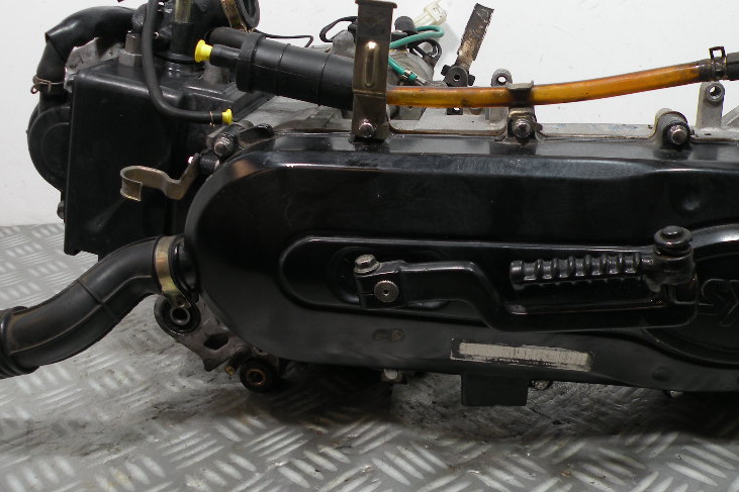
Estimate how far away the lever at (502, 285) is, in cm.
46.9
